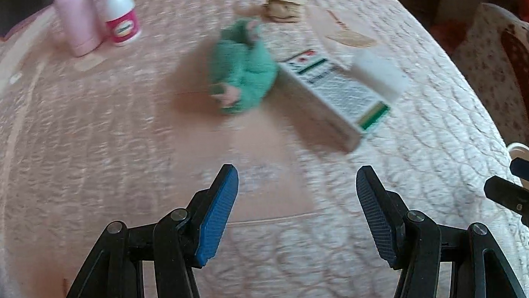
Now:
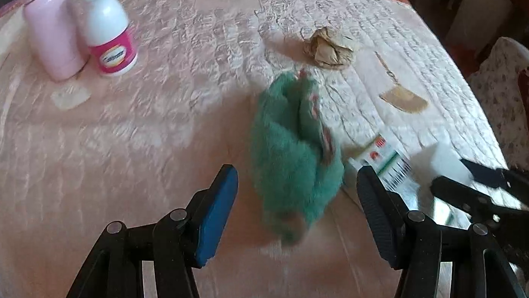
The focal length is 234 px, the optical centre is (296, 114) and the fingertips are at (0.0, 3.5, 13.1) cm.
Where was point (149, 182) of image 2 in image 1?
[145, 95]
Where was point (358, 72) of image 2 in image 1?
[309, 23]
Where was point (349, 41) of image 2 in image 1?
out of view
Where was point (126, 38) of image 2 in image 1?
[133, 16]
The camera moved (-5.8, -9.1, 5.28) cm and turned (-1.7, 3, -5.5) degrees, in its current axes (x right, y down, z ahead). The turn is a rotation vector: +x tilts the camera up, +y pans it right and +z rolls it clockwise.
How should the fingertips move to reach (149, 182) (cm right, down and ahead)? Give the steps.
Same point in image 1: (145, 95)
Lens distortion: too large to triangulate
Depth ~ 14.4 cm
Right of the camera ~ -10.9 cm
Down from the camera ~ 5.0 cm
Offset = (right, down, depth) - fingertips = (-10.9, 5.0, 14.4) - (0.0, 3.5, 13.1) = (-10.9, 1.5, 1.3) cm
Between the fingers? no
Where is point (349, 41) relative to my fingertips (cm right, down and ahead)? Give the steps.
Same point in image 1: out of view, so can't triangulate
Depth ~ 23.9 cm
Right of the camera ~ 5.7 cm
Down from the camera ~ -7.8 cm
Offset = (right, down, depth) - fingertips = (5.7, -7.8, 23.9) - (0.0, 3.5, 13.1) = (5.7, -11.3, 10.8) cm
Between the fingers? no
